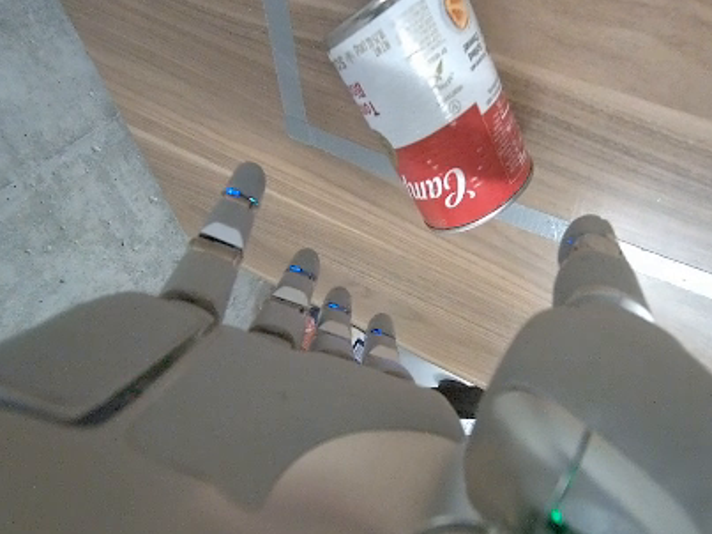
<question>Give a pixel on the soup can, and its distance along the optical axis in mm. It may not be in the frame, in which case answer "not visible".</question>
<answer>(433,92), 161 millimetres</answer>
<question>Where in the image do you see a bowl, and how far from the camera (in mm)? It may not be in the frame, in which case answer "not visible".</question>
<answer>not visible</answer>
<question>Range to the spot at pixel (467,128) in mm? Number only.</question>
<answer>168</answer>
